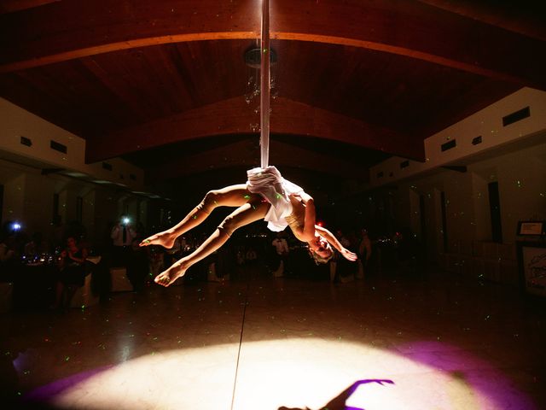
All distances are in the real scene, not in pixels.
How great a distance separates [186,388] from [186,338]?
1056mm

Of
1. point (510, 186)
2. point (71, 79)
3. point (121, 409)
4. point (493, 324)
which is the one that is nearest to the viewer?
point (121, 409)

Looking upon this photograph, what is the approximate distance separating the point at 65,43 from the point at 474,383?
518 centimetres

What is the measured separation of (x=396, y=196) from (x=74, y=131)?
30.5 ft

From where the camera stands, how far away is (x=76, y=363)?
2.75 meters

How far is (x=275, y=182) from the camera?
2254 mm

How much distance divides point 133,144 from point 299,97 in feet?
12.4

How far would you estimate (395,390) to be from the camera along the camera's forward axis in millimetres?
2279

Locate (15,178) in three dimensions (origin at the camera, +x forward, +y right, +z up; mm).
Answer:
(6180, -5140, 520)

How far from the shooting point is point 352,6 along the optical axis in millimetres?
3627

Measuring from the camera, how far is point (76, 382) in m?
2.43

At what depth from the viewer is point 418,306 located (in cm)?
457

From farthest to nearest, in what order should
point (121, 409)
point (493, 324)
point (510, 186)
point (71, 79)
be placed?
point (510, 186), point (71, 79), point (493, 324), point (121, 409)

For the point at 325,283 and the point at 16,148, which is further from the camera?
the point at 325,283

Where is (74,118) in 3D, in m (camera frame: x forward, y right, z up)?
(5.92, -3.80, 1.66)

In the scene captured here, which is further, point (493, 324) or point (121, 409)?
point (493, 324)

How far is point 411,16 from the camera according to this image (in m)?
3.71

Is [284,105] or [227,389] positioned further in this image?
[284,105]

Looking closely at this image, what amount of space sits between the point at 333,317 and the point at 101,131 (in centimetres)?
607

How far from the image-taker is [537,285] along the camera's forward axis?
14.9 feet

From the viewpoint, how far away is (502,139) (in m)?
5.19

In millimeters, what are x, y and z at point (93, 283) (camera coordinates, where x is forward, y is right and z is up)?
(4762, -2765, -1202)

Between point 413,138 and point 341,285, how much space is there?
3986mm
